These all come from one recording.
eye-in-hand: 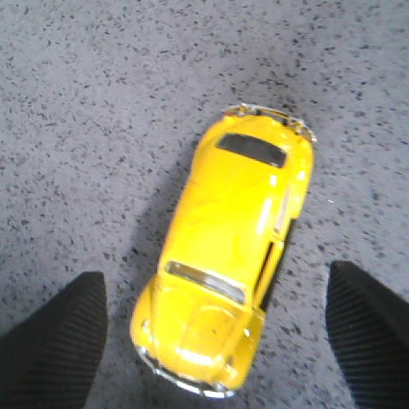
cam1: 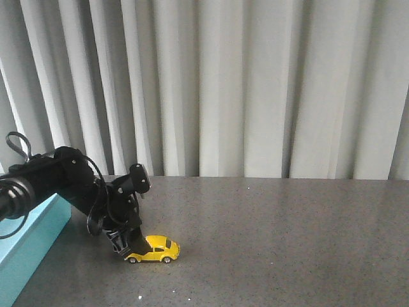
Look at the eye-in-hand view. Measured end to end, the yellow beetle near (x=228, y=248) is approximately 12 centimetres.
